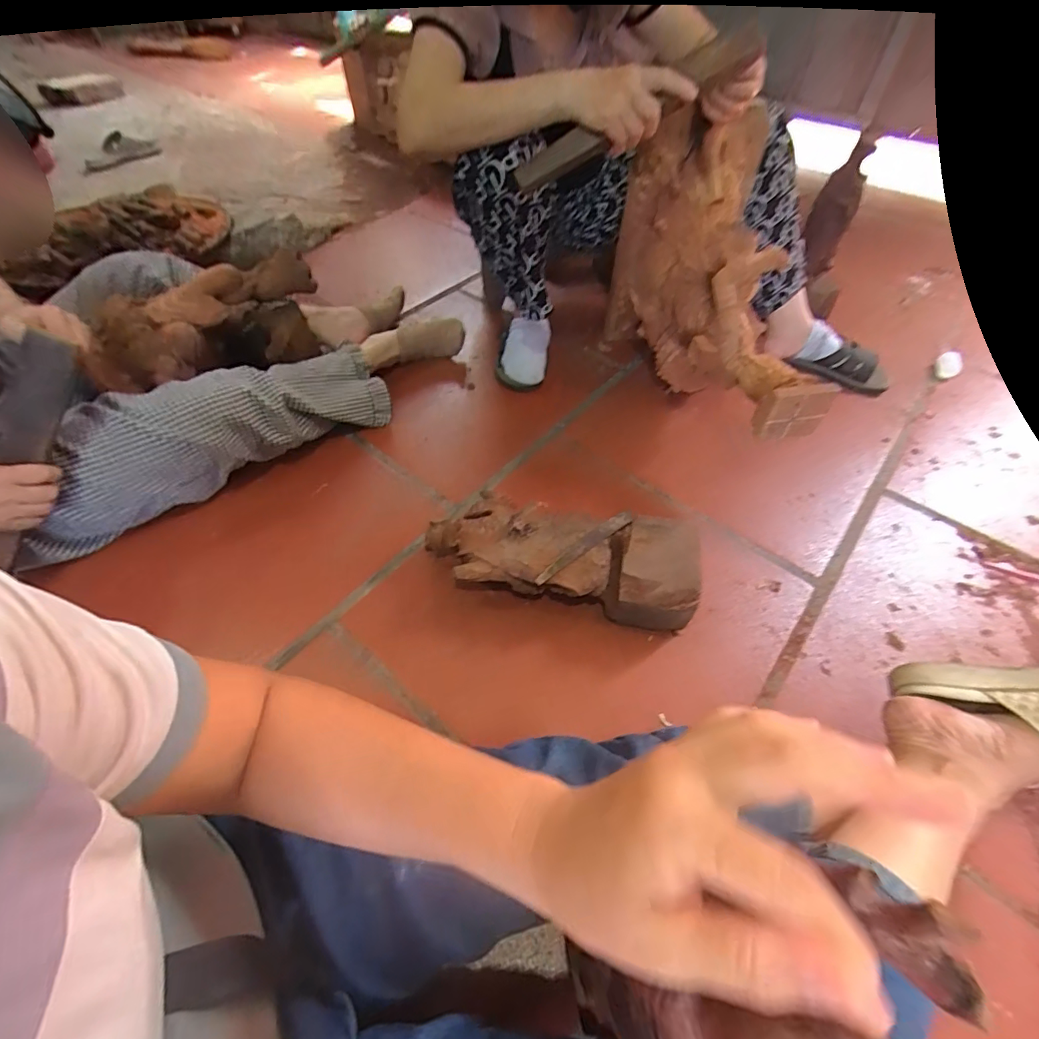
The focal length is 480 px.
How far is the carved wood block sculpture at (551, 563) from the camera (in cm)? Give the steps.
Opposite edges: (424, 543), (701, 580)
Actual size ≈ 40.2 cm
Size in pixels = √((701 - 424)² + (580 - 543)²) = 279 px
Depth = focal length · actual size / size in pixels = 480 · 40.2 / 279 = 69.2 cm
